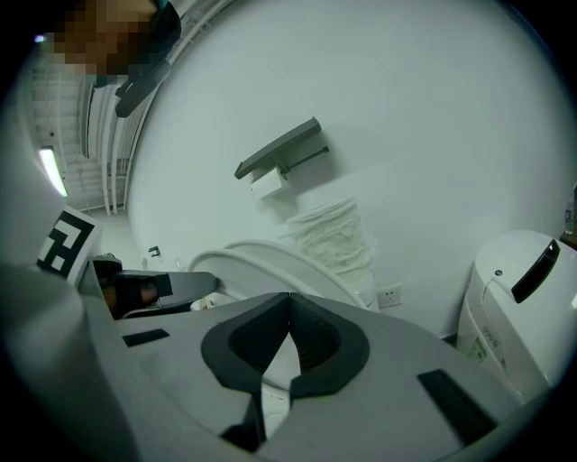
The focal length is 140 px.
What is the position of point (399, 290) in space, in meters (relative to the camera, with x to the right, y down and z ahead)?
(0.369, 0.216, 0.361)

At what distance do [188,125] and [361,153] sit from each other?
0.868 m

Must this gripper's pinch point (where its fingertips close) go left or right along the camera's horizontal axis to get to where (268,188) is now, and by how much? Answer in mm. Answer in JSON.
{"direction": "left", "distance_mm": 55}

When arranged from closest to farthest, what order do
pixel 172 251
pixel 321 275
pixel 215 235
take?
pixel 321 275 → pixel 215 235 → pixel 172 251

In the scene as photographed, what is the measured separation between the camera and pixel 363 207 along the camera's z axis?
1.185 feet

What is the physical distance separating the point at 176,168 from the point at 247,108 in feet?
1.965

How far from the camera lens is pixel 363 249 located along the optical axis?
152 mm

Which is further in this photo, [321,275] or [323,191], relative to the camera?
[323,191]

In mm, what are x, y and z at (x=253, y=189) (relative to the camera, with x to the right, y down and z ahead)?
(-111, -112, 409)

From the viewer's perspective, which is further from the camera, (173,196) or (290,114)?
(173,196)

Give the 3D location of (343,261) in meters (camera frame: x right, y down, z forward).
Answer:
(0.061, 0.040, 0.147)

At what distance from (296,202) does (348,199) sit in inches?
11.31

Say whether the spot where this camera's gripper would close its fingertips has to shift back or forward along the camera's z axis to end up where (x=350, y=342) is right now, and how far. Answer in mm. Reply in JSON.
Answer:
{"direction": "back", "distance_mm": 61}

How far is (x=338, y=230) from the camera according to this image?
147 millimetres

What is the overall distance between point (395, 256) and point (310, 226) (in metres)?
0.370

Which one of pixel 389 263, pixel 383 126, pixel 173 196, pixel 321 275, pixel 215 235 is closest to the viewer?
pixel 321 275

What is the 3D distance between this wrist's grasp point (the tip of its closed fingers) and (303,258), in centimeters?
4.9

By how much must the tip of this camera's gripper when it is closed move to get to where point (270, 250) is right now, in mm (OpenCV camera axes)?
(-15, -24, 53)

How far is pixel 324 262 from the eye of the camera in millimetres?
150

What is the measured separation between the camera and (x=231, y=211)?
54.7 centimetres

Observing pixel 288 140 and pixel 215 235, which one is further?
pixel 215 235

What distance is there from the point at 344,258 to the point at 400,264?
357 mm

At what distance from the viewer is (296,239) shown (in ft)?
0.539

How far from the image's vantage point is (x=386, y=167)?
31.1 centimetres

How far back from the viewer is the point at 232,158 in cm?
48.4

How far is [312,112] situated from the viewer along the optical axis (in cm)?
34.1

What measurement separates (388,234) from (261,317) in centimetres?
41.3
